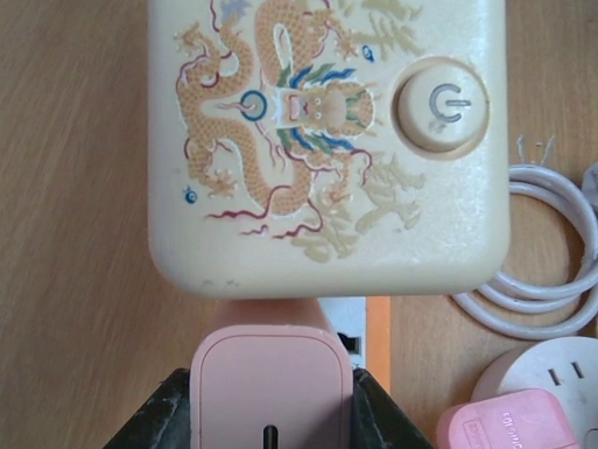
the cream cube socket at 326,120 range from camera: 6.7cm
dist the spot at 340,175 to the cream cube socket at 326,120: 0.8cm
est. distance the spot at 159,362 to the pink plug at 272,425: 18.5cm
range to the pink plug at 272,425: 7.9cm
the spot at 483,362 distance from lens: 25.7cm
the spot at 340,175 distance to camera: 6.7cm
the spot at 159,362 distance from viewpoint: 24.5cm
